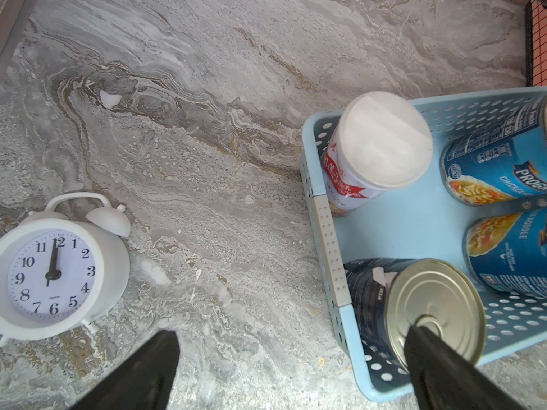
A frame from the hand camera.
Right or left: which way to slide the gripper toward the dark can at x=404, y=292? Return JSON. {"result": "right"}
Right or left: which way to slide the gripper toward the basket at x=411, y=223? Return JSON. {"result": "right"}
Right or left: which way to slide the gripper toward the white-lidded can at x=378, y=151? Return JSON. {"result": "right"}
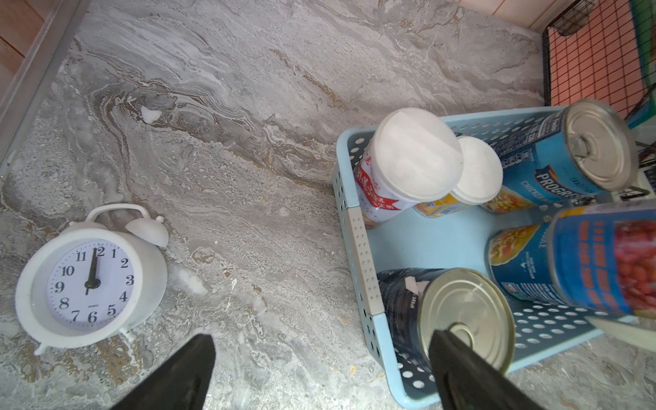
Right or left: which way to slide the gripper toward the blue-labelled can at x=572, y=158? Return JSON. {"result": "right"}
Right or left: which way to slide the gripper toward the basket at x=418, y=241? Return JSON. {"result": "right"}
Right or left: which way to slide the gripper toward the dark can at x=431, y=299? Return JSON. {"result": "right"}
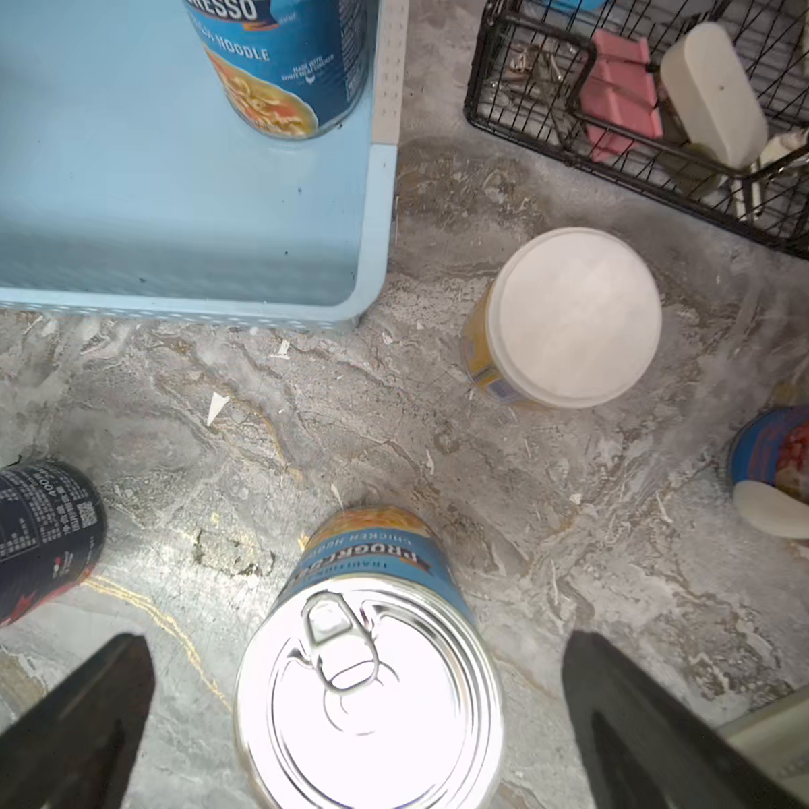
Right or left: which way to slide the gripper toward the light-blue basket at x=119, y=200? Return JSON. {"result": "left"}
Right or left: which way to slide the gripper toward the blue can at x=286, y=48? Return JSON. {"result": "left"}
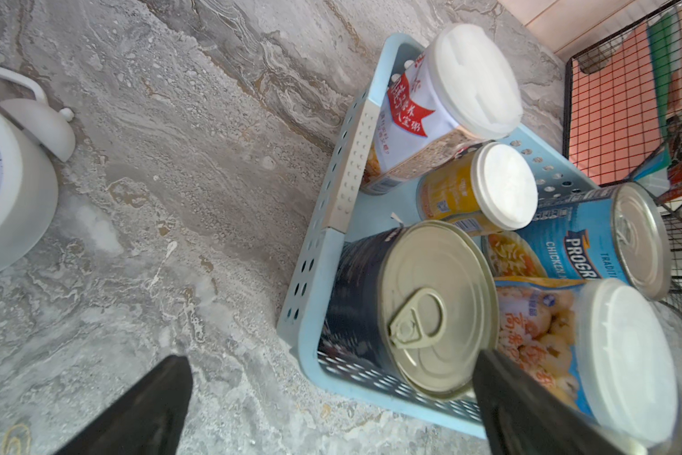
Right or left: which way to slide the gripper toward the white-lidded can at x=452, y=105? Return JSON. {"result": "right"}
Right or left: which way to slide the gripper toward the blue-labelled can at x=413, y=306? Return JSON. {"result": "right"}
